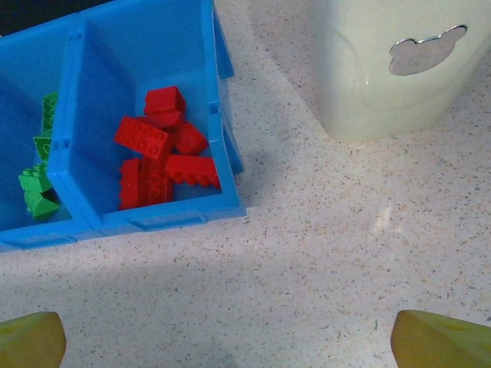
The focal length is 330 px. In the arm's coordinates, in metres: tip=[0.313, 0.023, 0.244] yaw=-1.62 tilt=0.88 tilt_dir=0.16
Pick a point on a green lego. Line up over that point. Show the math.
Green lego: at (43, 141)
Where the gripper would land: (289, 337)
Gap right in the image ≈ -0.273 m
Gap up in the image ≈ 0.225 m
Image right, in the arm's axes = (cos(yaw), sin(yaw)) = (cos(-1.62), sin(-1.62)) = (-0.049, -0.999)
Image up, in the arm's axes = (-sin(yaw), cos(yaw)) = (0.999, -0.049)
Move = gap right × image right + gap up × image up = -0.273 × (-0.049, -0.999) + 0.225 × (0.999, -0.049) = (0.238, 0.262) m
Target = tip + move = (0.313, 0.023) + (0.238, 0.262) = (0.551, 0.285) m
Length of the move = √(0.238² + 0.262²) = 0.354 m
Lined up before moving (within 0.02 m)? 0.354 ≥ 0.02, so no
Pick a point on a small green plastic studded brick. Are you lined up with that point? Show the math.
Small green plastic studded brick: at (33, 179)
Where the gripper would land: (289, 337)
Gap right in the image ≈ -0.276 m
Gap up in the image ≈ 0.174 m
Image right, in the arm's axes = (cos(yaw), sin(yaw)) = (cos(-1.62), sin(-1.62)) = (-0.049, -0.999)
Image up, in the arm's axes = (-sin(yaw), cos(yaw)) = (0.999, -0.049)
Move = gap right × image right + gap up × image up = -0.276 × (-0.049, -0.999) + 0.174 × (0.999, -0.049) = (0.187, 0.267) m
Target = tip + move = (0.313, 0.023) + (0.187, 0.267) = (0.500, 0.290) m
Length of the move = √(0.187² + 0.267²) = 0.326 m
Lined up (within 0.02 m)? 0.326 ≥ 0.02, so no
